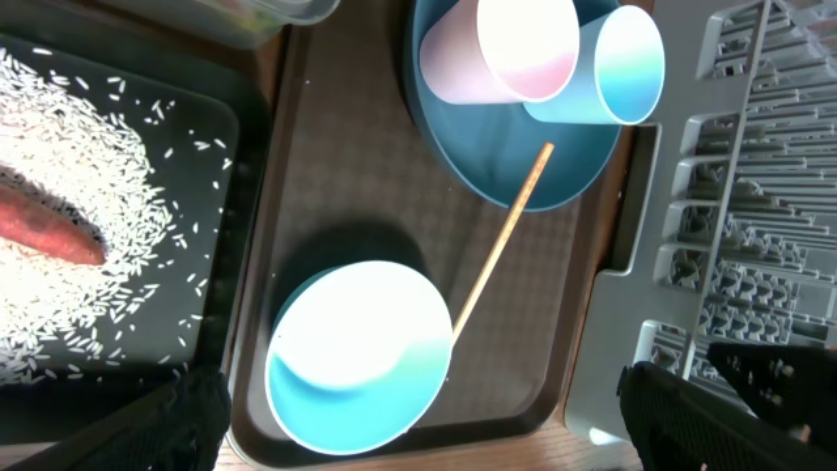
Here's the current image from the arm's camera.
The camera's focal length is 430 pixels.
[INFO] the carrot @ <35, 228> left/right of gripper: left
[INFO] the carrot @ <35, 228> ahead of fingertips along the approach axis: 10.1 cm
